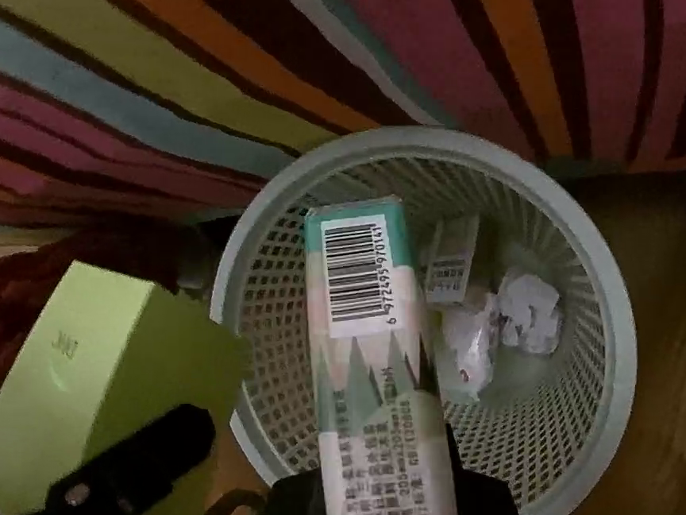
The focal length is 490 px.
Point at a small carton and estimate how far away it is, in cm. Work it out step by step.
Position in the image: (383, 437)
Edges: (314, 389), (434, 372)
Size in the image = √((434 − 314)² + (389 − 372)²) = 121 px
Physical size ≈ 2.2 cm
Depth = focal length × physical size / size in the image = 490 × 2.2 / 121 = 8.9 cm
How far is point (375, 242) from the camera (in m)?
0.100
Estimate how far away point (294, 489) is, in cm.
9.3
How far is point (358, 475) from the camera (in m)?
0.078
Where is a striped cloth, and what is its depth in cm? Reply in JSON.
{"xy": [101, 3], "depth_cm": 11.3}
